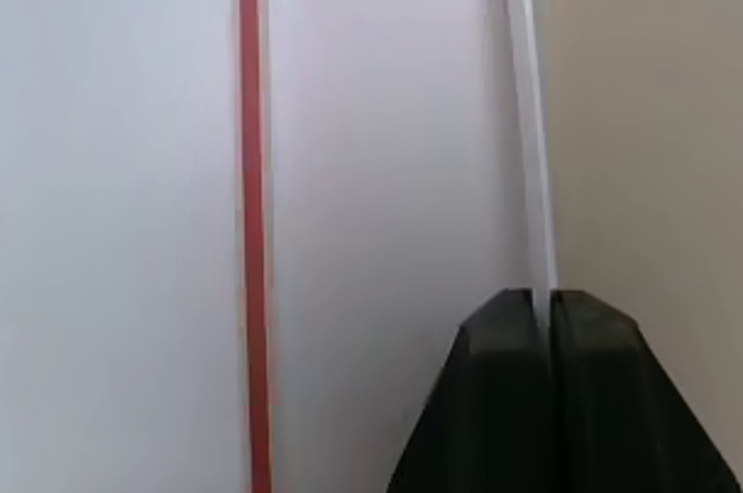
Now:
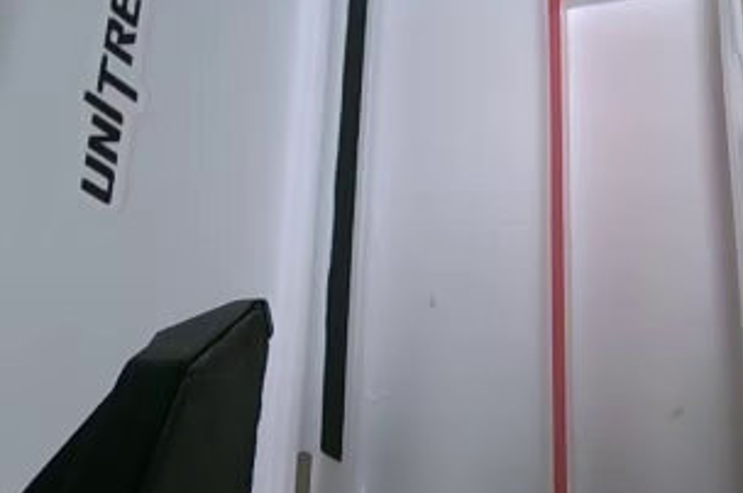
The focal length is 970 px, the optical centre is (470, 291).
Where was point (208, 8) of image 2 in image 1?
out of view
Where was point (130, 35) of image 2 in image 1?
out of view
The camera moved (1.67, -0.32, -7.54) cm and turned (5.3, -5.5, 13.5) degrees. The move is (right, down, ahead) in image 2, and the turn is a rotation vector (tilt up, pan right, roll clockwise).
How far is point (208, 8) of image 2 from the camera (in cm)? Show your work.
Same point in image 1: out of view, so can't triangulate
Depth by eye ≈ 19.3 cm
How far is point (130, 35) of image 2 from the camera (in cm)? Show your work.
Same point in image 1: out of view, so can't triangulate
Depth by eye ≈ 17.7 cm
